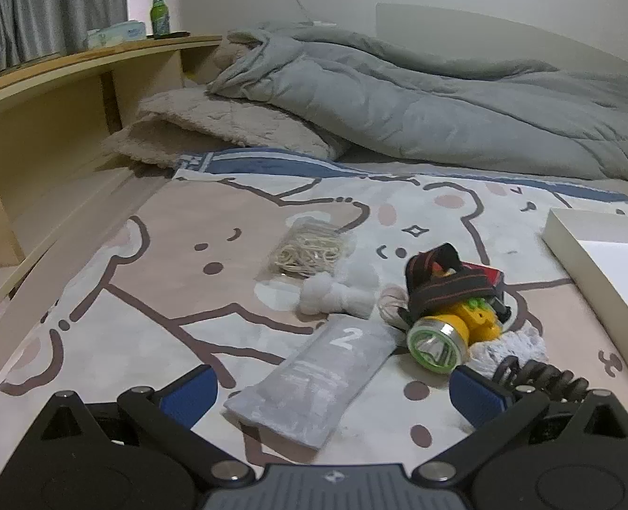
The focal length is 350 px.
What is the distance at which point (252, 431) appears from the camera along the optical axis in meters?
0.23

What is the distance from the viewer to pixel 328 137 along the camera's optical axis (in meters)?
0.74

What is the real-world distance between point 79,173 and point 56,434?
3.092 feet

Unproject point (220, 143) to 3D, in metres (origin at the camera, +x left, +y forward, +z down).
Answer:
(0.188, 0.669, -0.226)

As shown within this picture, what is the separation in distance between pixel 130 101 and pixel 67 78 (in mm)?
360

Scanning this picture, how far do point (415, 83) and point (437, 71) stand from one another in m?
0.18

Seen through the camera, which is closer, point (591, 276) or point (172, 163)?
point (591, 276)

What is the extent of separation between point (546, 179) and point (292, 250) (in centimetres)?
63.5

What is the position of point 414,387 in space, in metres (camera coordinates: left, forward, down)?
(-0.082, 0.263, 0.107)

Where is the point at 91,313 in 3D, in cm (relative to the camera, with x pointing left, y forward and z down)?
(23.8, 31.8, 5.6)

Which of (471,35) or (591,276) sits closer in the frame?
(591,276)

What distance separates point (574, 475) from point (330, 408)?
20.6 cm

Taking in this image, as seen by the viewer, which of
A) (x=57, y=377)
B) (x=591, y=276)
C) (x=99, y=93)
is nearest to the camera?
(x=57, y=377)

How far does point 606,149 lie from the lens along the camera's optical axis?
654mm

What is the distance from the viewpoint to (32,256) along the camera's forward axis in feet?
1.43

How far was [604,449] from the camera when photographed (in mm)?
46

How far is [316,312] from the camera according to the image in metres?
0.34

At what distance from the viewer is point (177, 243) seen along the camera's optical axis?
44.9 cm

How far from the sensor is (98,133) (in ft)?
2.93

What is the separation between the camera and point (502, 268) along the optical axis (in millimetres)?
390

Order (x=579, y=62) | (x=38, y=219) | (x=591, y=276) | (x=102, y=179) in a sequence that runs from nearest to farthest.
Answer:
(x=591, y=276) < (x=38, y=219) < (x=102, y=179) < (x=579, y=62)

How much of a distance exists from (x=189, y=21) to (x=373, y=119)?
96.8 cm

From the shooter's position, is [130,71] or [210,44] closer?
[130,71]
